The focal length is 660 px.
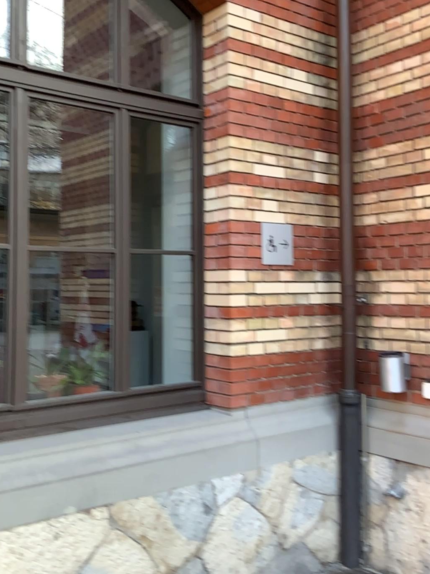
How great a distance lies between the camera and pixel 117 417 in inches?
140

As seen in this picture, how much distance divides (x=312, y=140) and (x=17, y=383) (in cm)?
232

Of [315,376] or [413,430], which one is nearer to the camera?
[413,430]

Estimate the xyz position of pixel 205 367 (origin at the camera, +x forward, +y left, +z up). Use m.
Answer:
(3.76, 0.05, -0.45)

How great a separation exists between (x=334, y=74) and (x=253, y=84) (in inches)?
26.6

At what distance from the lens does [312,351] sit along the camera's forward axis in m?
4.22

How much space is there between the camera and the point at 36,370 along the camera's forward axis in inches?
140

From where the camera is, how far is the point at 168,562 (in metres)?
3.41

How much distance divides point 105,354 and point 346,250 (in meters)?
1.68

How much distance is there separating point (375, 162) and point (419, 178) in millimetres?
332

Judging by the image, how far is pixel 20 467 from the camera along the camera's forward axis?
2.94 m

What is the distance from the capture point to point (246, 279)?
12.7 ft

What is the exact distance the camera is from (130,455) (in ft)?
10.7

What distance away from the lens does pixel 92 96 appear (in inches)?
139

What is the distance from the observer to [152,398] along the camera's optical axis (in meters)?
3.76

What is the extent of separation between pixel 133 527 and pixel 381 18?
3243mm

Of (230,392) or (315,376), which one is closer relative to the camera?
(230,392)

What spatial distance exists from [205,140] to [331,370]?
167cm

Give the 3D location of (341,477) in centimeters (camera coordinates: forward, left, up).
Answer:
(413, -77, -116)

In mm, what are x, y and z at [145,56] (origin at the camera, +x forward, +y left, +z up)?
(4156, 440, 1470)
